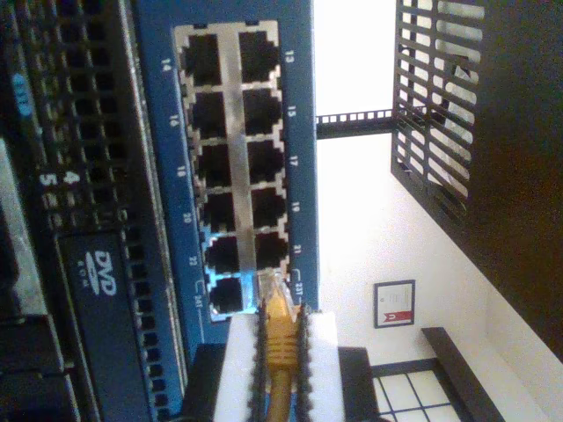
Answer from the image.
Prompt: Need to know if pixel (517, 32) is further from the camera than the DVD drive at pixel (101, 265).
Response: yes

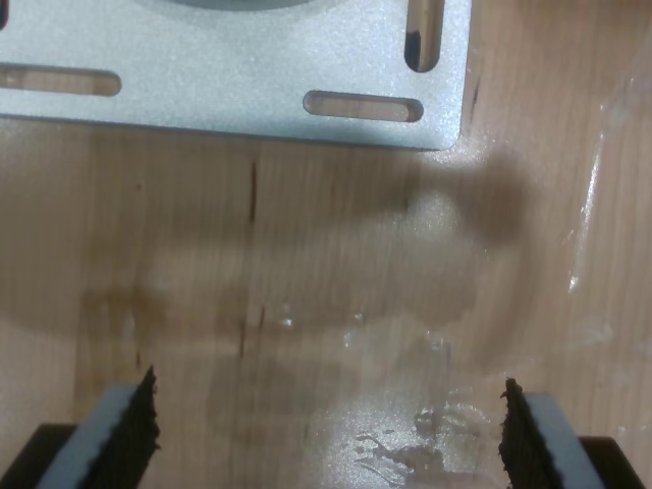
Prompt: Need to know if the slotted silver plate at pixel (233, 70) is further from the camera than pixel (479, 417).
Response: no

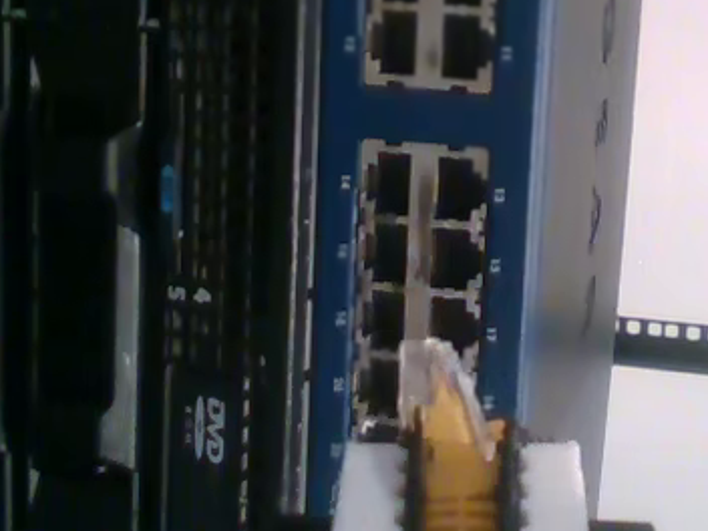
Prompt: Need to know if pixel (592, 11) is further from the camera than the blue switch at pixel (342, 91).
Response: yes

